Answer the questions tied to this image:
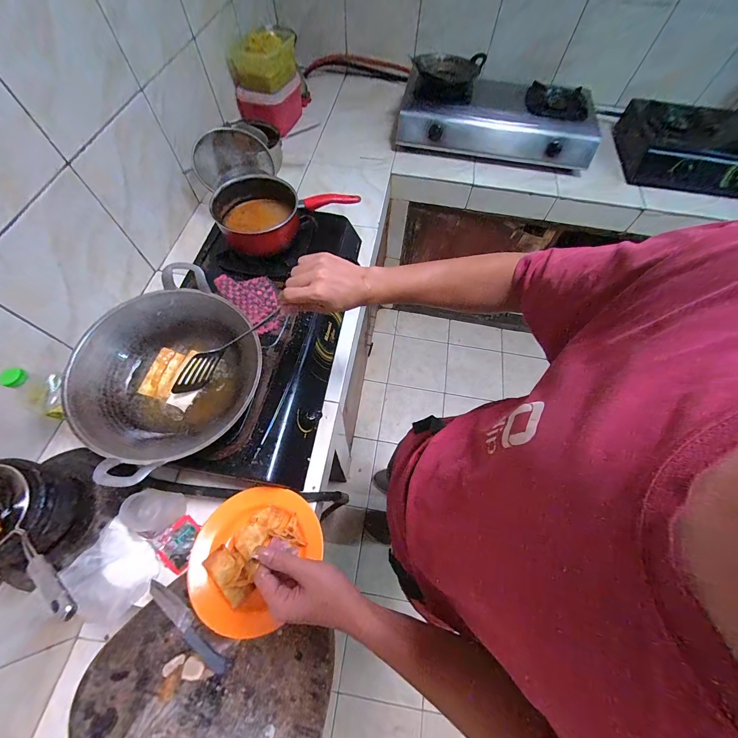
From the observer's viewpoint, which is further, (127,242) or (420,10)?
(420,10)

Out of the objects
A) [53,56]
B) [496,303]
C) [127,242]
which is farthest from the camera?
[127,242]

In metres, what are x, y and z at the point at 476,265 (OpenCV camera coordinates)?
(0.153, -0.148, 0.446)

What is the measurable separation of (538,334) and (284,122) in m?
1.312

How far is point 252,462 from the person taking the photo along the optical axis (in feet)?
1.828

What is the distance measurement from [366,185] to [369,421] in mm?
979

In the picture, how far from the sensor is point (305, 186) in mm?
1149

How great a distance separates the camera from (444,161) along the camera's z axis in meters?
1.140

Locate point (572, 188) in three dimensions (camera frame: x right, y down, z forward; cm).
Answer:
(71.4, -63.7, 109.6)

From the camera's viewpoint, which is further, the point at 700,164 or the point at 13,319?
the point at 700,164

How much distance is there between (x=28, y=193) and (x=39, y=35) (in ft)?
0.827

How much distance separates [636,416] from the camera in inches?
7.79

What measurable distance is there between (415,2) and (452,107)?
1.743ft

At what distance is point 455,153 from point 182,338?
111.4 centimetres

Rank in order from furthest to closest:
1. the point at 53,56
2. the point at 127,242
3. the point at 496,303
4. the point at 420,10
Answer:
the point at 420,10, the point at 127,242, the point at 53,56, the point at 496,303

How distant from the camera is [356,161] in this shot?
1116 mm

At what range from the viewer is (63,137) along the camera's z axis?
23.34 inches

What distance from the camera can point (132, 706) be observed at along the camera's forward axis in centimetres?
45.8

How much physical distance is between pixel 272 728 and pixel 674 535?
0.610m

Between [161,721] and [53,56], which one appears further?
[53,56]

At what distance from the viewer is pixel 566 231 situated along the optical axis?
120.5 centimetres

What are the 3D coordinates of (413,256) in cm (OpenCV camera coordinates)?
(20.6, -52.1, 144.6)

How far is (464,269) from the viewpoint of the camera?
449 mm
